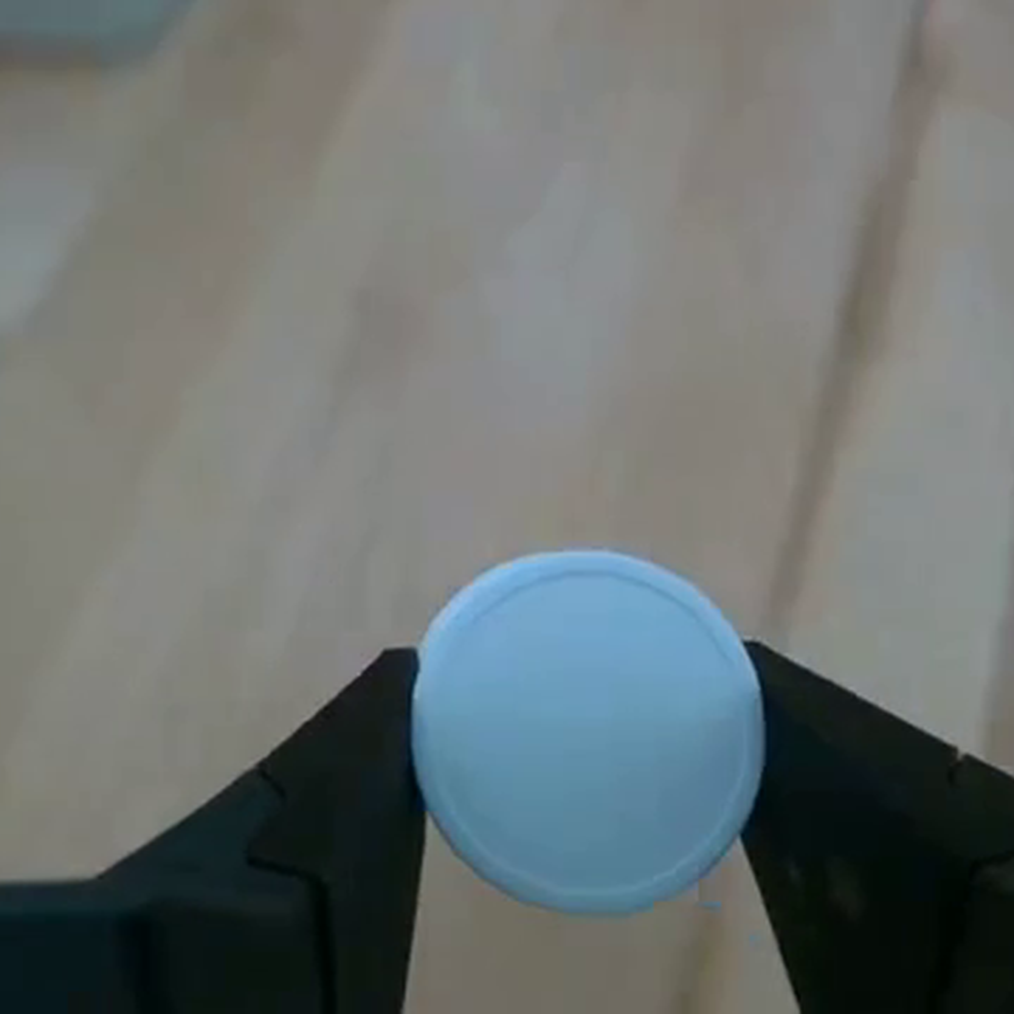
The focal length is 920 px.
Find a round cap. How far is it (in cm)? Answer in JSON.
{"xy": [590, 691], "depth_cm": 9.1}
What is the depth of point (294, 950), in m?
0.055
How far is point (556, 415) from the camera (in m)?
0.213
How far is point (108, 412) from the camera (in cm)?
21.6
